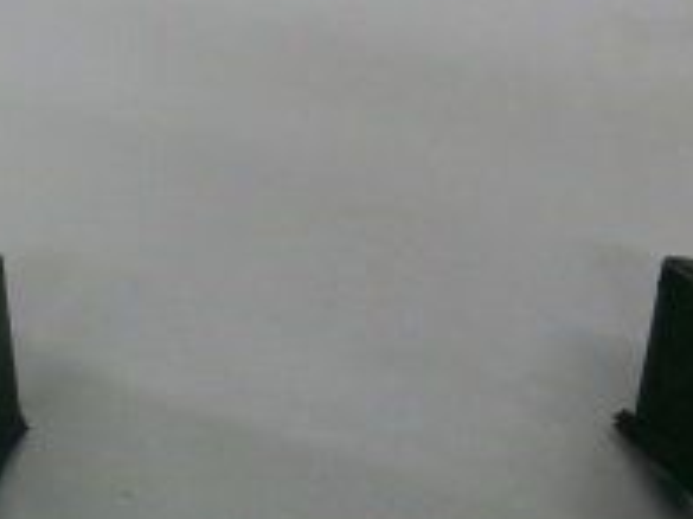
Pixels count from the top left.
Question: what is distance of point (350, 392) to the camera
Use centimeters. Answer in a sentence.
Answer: The range from the camera to point (350, 392) is 11.2 centimeters.

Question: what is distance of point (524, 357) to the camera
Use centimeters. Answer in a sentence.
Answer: The range from the camera to point (524, 357) is 11.7 centimeters.

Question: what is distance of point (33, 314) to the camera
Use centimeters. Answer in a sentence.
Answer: The range from the camera to point (33, 314) is 11.4 centimeters.

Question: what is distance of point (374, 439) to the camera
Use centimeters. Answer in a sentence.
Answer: The range from the camera to point (374, 439) is 11.0 centimeters.

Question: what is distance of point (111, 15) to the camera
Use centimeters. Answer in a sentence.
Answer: The range from the camera to point (111, 15) is 13.3 centimeters.

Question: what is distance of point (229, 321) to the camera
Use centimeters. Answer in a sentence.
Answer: The range from the camera to point (229, 321) is 11.5 centimeters.

